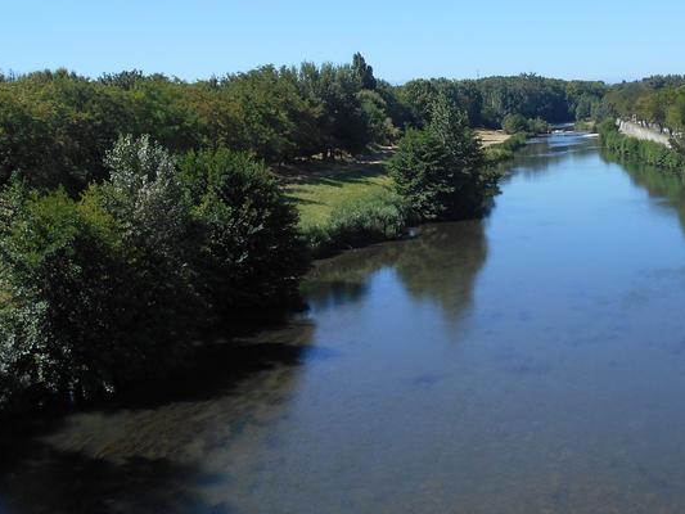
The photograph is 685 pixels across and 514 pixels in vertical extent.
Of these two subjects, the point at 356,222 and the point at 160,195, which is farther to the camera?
the point at 356,222

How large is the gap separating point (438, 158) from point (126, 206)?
96.3ft

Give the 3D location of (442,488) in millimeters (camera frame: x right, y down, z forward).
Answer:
(1873, 4221, 16420)

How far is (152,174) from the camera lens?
93.3ft

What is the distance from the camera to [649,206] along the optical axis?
5306cm

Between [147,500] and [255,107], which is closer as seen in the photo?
[147,500]

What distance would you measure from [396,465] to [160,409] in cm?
711

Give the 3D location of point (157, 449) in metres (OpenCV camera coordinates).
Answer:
(-3.82, 3.99, 19.72)

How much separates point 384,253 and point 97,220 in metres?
21.1

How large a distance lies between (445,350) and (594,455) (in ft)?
27.2

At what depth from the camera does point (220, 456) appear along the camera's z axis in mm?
19023

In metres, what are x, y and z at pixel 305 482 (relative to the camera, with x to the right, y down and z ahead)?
(-0.64, 4.23, 17.35)

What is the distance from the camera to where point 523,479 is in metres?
16.5

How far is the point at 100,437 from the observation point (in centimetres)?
2060

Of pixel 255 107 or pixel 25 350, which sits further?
pixel 255 107

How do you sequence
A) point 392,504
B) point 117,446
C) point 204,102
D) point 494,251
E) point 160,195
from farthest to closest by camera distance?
point 204,102 > point 494,251 > point 160,195 > point 117,446 > point 392,504

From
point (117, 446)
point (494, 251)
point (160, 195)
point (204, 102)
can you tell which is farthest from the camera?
point (204, 102)

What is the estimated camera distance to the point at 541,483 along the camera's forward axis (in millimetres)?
16238

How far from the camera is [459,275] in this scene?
117ft

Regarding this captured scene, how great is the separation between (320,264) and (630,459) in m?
24.5

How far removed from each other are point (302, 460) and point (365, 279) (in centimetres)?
1839

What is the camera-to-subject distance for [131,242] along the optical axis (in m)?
23.4

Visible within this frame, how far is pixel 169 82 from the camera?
59.8 metres
